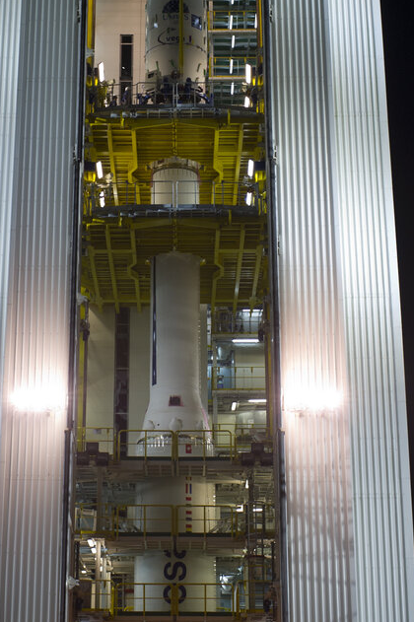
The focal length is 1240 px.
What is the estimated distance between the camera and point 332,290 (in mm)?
29125

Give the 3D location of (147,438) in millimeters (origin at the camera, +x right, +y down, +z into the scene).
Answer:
(-1466, 3069, 30810)

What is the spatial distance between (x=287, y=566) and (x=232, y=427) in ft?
45.9

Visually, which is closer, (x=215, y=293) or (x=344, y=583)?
(x=344, y=583)

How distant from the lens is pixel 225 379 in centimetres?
4485

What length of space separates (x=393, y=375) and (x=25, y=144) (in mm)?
10346

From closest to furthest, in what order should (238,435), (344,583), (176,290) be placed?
1. (344,583)
2. (176,290)
3. (238,435)

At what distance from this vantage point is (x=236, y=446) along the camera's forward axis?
3403 cm

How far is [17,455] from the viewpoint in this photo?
1090 inches

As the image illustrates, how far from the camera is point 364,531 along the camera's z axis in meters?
28.7

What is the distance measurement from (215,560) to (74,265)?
954 centimetres

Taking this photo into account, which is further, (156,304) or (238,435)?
(238,435)

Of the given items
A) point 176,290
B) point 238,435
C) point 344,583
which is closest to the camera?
point 344,583

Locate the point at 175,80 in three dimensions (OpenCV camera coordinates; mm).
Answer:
(-808, -6109, 32529)

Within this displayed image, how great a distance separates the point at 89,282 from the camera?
36013mm

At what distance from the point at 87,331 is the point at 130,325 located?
221 cm

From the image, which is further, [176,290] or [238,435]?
[238,435]

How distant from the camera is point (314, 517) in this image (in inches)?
1093

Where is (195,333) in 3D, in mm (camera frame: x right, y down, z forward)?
(-294, 562, 31980)

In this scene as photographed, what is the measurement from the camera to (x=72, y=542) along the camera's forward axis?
1089 inches

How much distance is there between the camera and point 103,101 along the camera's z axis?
3154 cm

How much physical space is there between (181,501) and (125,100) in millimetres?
10893

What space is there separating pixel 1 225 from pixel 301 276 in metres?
7.65
